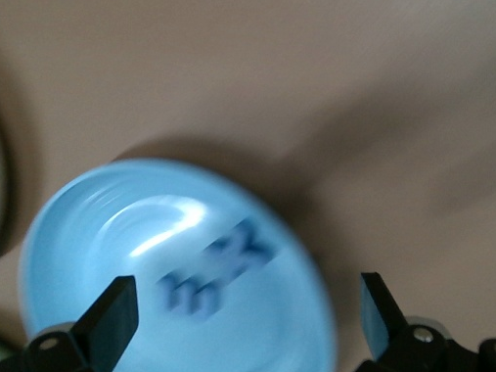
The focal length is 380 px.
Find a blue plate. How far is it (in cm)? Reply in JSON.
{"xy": [235, 303], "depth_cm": 22.7}
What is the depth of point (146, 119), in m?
0.225
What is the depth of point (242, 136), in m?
0.212
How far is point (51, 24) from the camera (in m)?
0.229
